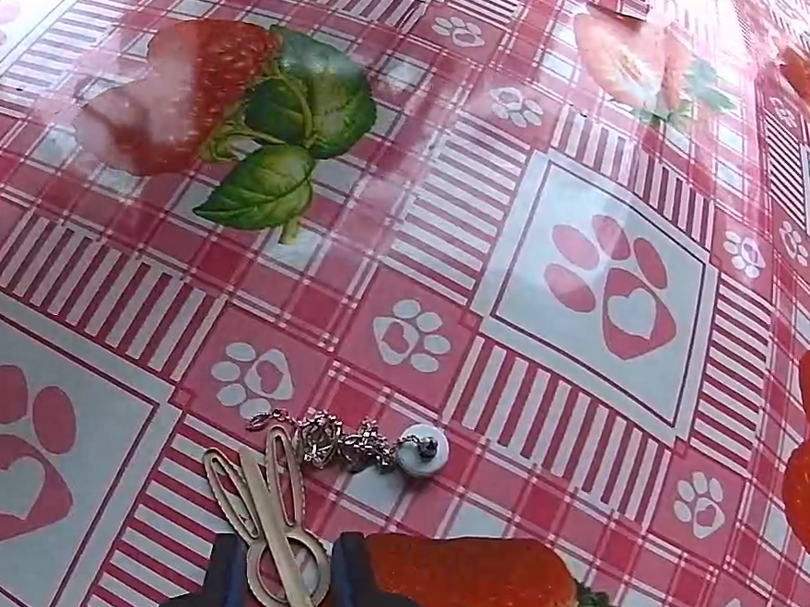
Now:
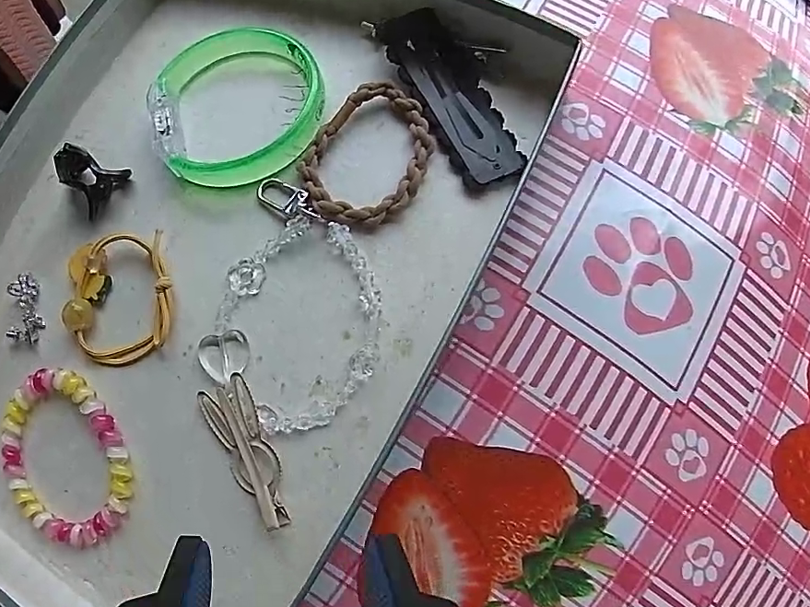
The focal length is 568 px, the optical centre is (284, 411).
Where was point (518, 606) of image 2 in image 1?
out of view
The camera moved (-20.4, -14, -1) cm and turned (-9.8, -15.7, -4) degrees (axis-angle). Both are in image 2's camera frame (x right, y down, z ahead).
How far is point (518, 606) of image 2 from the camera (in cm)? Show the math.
Match in image 1: out of view, so can't triangulate
Depth: about 18.2 cm
